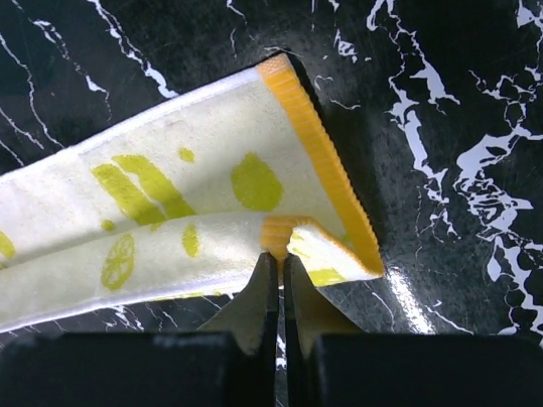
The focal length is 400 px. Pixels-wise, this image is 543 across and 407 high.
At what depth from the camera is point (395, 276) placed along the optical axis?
0.224m

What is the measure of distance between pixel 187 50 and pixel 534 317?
22.8cm

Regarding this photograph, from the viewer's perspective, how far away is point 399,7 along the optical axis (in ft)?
0.480

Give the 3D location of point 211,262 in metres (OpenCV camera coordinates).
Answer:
(-0.030, 0.030, 0.199)

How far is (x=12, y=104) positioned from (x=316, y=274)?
20.6 centimetres

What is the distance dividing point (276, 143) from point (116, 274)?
13.2 centimetres

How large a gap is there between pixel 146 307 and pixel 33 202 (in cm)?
11.8

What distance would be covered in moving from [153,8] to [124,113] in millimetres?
61

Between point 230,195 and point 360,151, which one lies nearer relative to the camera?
point 360,151

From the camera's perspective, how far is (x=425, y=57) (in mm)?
153

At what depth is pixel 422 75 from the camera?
0.515 ft

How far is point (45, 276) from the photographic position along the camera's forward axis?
0.952ft

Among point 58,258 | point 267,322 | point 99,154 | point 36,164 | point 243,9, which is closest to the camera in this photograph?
point 267,322

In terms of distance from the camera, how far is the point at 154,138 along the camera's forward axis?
0.215m

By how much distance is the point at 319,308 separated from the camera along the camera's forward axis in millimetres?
92

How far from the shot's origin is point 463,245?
0.644ft

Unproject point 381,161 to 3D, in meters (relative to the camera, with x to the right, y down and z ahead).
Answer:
(0.052, -0.020, 0.185)

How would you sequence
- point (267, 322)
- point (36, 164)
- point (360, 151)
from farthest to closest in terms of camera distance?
point (36, 164), point (360, 151), point (267, 322)

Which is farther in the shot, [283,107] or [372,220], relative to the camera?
[372,220]

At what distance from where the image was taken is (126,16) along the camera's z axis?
0.604 ft

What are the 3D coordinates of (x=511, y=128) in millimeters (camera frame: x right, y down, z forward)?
(98, -31, 157)

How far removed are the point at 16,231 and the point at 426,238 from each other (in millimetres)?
292

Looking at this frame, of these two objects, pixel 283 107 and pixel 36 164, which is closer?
pixel 283 107
